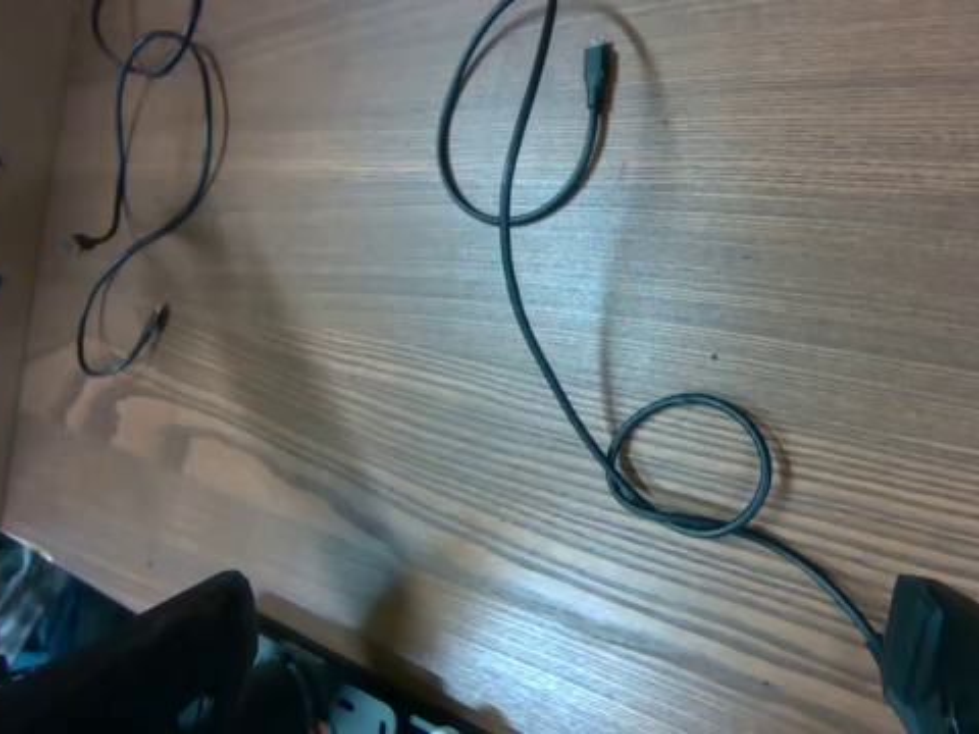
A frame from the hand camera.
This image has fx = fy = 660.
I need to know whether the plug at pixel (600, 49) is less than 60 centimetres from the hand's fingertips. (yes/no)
yes
